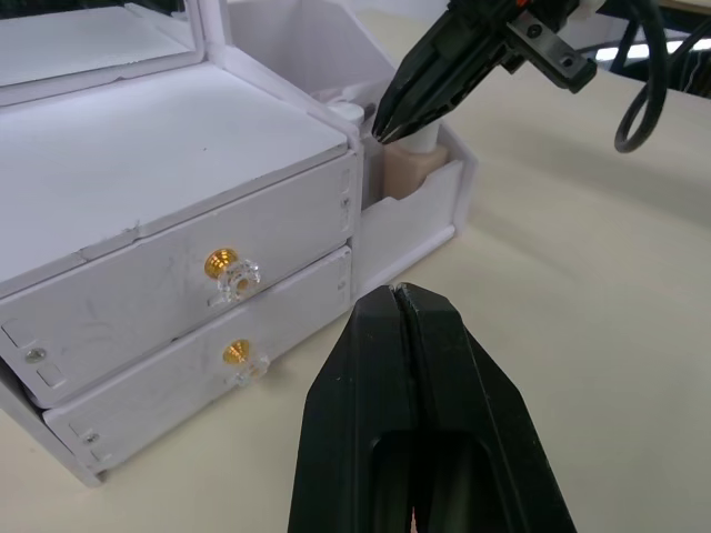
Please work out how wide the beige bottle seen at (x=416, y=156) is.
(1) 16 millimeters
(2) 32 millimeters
2
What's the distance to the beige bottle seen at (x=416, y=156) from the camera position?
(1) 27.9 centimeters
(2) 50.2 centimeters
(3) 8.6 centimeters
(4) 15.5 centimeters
1
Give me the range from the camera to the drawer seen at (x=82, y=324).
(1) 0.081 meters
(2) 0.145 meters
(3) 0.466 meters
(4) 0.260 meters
2
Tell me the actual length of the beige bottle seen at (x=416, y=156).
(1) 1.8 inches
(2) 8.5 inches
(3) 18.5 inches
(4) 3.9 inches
1
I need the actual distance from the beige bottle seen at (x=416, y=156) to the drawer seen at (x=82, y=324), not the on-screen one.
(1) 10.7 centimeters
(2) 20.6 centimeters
2
